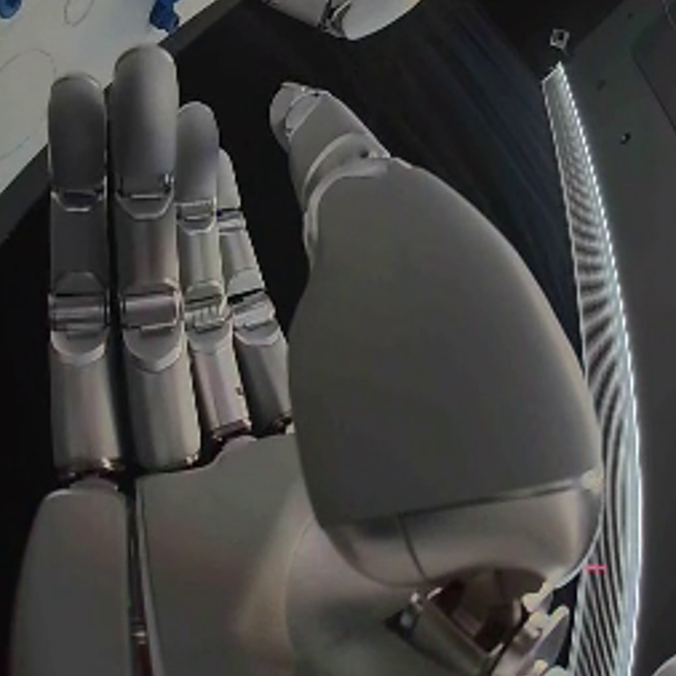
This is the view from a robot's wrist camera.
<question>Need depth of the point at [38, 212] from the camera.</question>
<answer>9.2 in</answer>
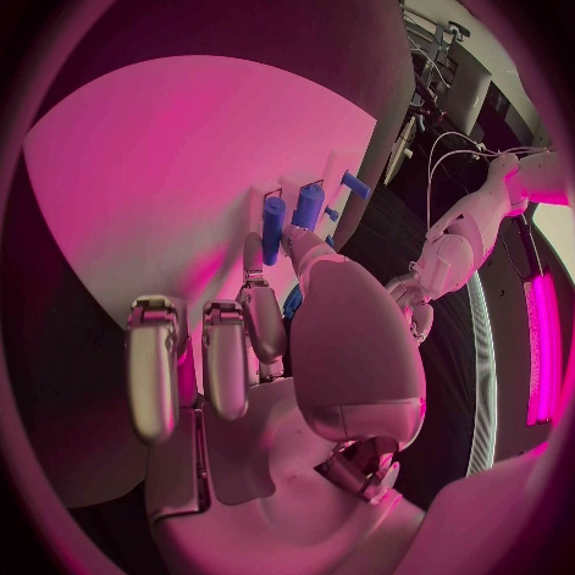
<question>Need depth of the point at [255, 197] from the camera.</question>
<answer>4.3 in</answer>
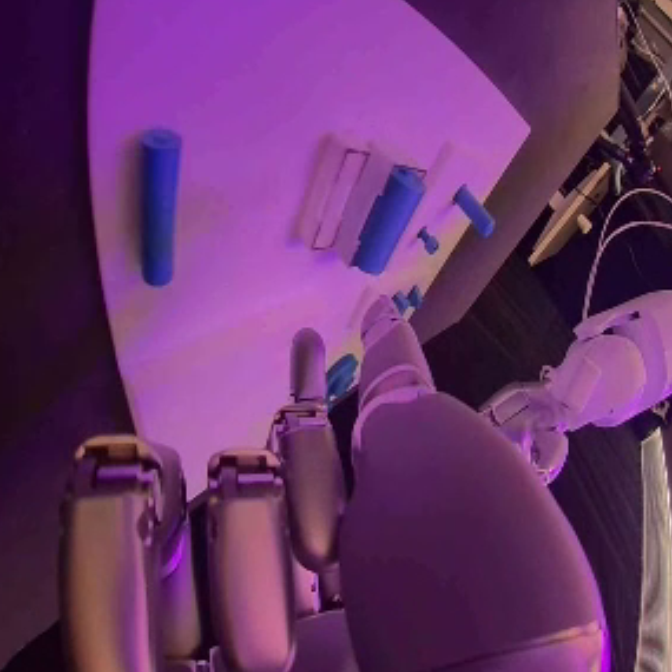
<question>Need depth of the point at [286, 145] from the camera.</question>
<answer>5.8 in</answer>
